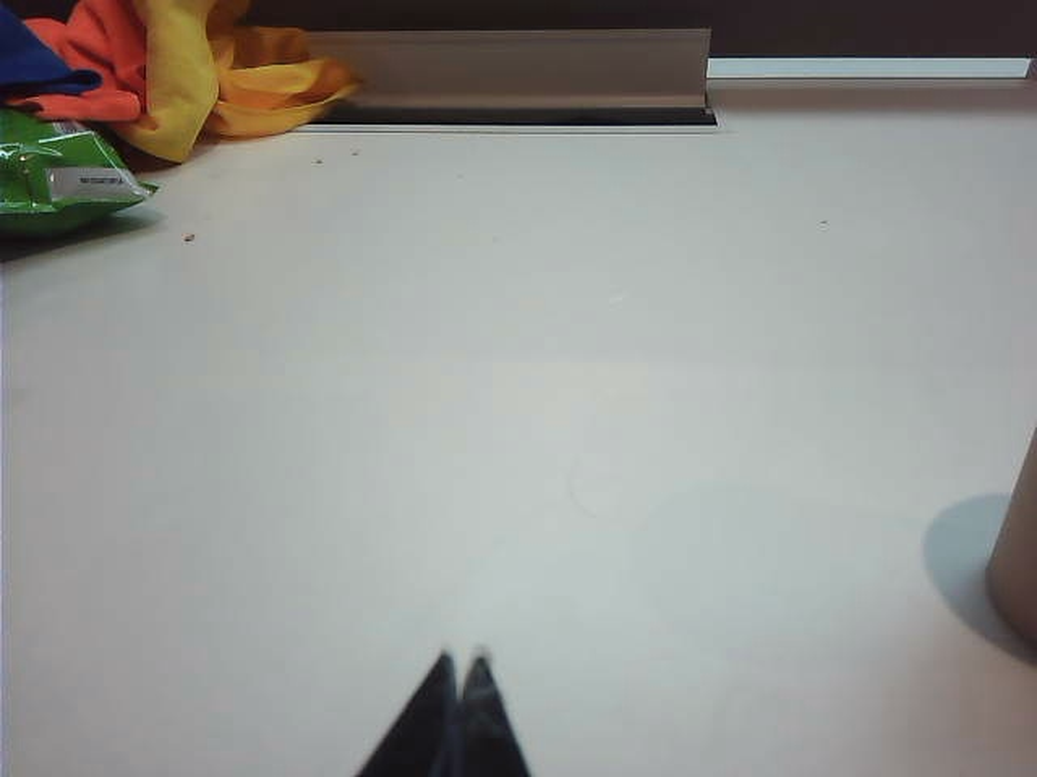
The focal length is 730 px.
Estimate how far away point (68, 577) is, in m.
0.257
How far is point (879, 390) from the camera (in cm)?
32.6
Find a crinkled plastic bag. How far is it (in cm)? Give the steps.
Location: (67, 178)
Edges: (77, 123), (77, 227)
Apparent size = 227 − 123 = 104 px
Actual size ≈ 6.6 cm
Distance = focal length × actual size ÷ apparent size = 730 × 6.6 ÷ 104 = 46.3 cm
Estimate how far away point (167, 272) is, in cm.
43.2
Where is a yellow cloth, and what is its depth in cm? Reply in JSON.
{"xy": [253, 76], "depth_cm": 61.4}
